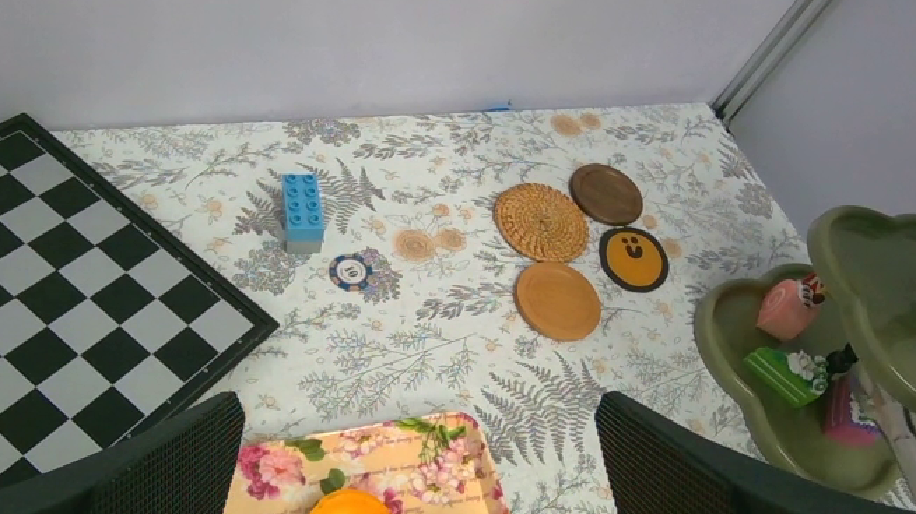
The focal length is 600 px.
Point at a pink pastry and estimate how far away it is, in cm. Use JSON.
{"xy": [788, 313], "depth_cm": 62.4}
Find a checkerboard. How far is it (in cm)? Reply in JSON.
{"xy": [38, 324], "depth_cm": 45.0}
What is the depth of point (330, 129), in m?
0.649
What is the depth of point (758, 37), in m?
0.776
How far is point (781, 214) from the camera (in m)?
0.762
